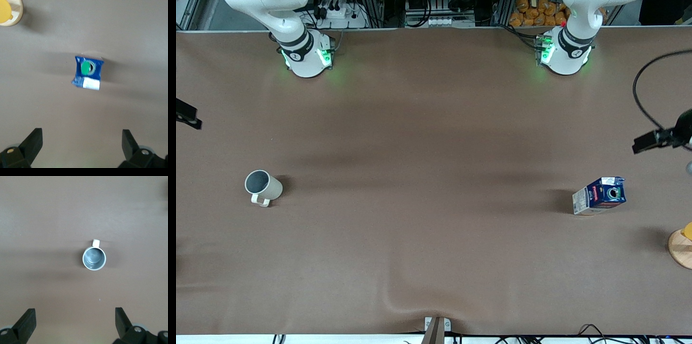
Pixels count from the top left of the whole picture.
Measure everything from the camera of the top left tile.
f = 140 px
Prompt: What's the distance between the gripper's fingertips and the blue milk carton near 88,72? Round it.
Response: 18 centimeters

